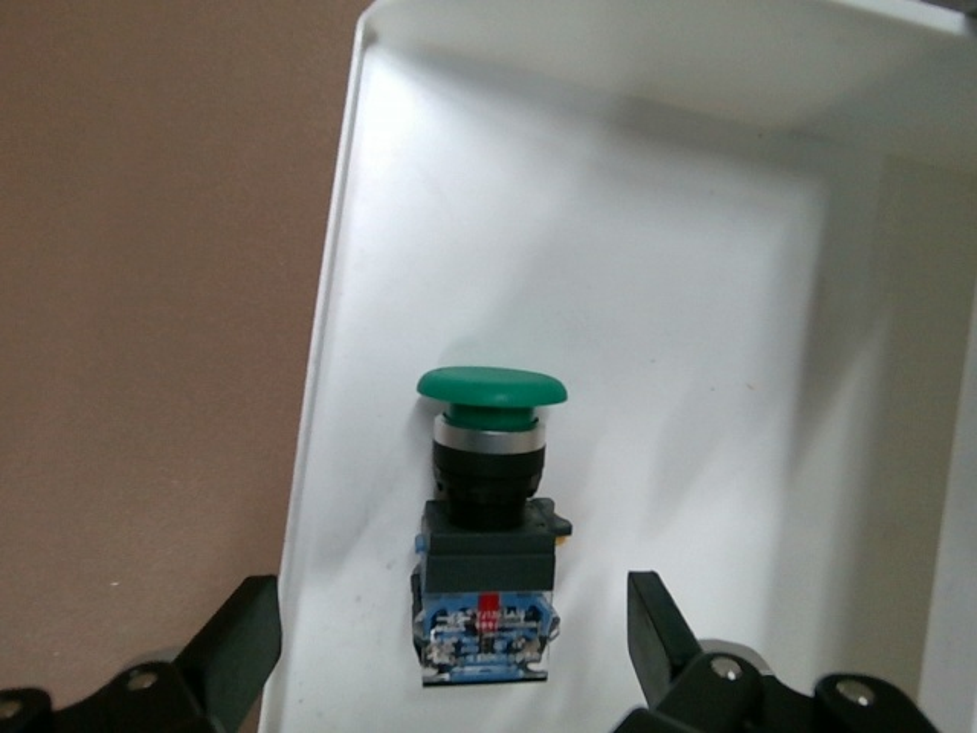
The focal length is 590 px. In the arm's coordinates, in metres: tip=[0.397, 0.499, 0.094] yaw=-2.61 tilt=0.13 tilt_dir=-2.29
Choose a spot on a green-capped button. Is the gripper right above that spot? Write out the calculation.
Green-capped button: at (489, 513)
Going straight down, the gripper lands at: (453, 583)
Gap right in the picture ~ 0.008 m
Gap up in the picture ~ 0.024 m
Picture right, in the arm's axes = (cos(yaw), sin(yaw)) = (cos(-2.61), sin(-2.61)) = (-0.862, -0.507)
Picture up, in the arm's axes = (-sin(yaw), cos(yaw)) = (0.507, -0.862)
Move = gap right * picture right + gap up * picture up = 0.008 * (-0.862, -0.507) + 0.024 * (0.507, -0.862) = (0.005, -0.025) m
Target = tip + move = (0.397, 0.499) + (0.005, -0.025) = (0.402, 0.474) m
Length of the move = sqrt(0.005**2 + (-0.025)**2) = 0.025 m
Lined up (within 0.02 m)? 0.025 >= 0.02, so no
